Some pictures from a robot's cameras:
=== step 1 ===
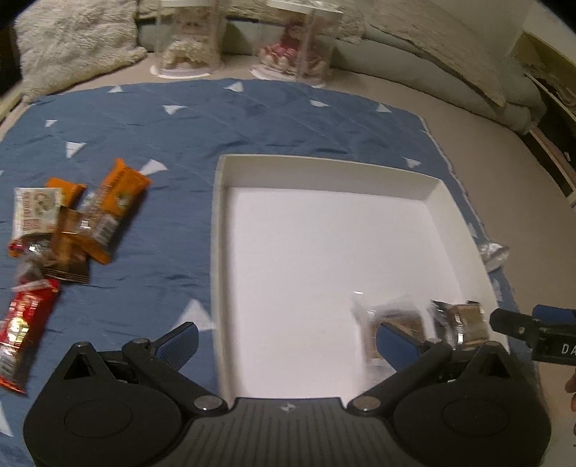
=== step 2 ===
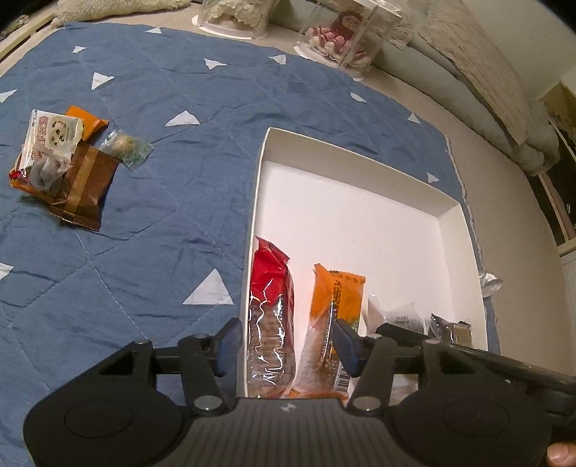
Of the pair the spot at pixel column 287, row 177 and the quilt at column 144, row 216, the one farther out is the spot at pixel column 287, row 177.
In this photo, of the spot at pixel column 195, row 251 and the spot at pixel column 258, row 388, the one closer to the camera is the spot at pixel column 258, row 388.
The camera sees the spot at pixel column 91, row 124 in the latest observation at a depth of 21.6 cm.
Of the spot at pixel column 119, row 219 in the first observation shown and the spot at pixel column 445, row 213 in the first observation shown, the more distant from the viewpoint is the spot at pixel column 445, row 213 in the first observation shown.
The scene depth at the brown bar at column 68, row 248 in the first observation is 21.7 cm.
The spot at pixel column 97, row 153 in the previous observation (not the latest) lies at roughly 31.4 cm from the camera.
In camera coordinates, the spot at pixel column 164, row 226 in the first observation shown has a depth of 28.8 cm.
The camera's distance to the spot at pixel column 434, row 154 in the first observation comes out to 49.3 cm.
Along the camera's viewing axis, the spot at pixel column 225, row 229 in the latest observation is 26.2 cm out.
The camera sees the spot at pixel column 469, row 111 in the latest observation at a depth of 75.9 cm.
